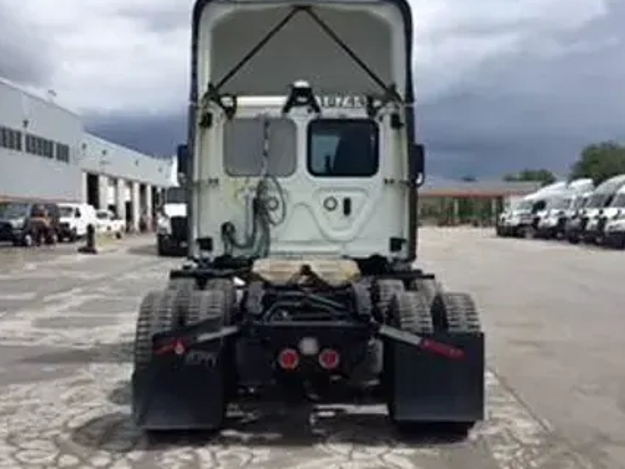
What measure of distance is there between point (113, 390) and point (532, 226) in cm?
6021

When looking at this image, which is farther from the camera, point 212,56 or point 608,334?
point 608,334

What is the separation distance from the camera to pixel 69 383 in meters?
10.6

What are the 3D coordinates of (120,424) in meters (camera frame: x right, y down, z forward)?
(-1.42, 1.40, 8.54)

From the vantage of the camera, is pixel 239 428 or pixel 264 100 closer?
pixel 239 428

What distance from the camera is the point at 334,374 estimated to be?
8004mm

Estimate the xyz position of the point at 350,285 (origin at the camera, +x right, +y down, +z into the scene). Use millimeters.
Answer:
(279, 371, 8496)

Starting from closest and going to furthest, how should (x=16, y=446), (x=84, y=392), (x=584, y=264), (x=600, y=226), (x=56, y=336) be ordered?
1. (x=16, y=446)
2. (x=84, y=392)
3. (x=56, y=336)
4. (x=584, y=264)
5. (x=600, y=226)

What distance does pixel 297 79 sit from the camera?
36.1ft

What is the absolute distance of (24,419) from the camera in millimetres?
8731

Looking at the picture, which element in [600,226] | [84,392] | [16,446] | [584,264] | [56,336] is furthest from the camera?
[600,226]

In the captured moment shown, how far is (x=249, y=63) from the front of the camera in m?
10.9

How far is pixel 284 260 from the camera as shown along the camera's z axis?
9.78m

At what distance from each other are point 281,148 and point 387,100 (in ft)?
3.32

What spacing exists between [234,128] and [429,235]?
6676cm

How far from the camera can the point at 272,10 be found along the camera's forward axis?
34.4 ft

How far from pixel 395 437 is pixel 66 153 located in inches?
2710

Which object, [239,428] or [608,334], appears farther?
[608,334]

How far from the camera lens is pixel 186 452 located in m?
7.62

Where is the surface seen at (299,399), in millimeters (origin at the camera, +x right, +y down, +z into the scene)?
(-104, 1306, 9158)

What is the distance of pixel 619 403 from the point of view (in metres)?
9.72

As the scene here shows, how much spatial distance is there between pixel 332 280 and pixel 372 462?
5.76 ft

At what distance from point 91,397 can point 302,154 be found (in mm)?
2775
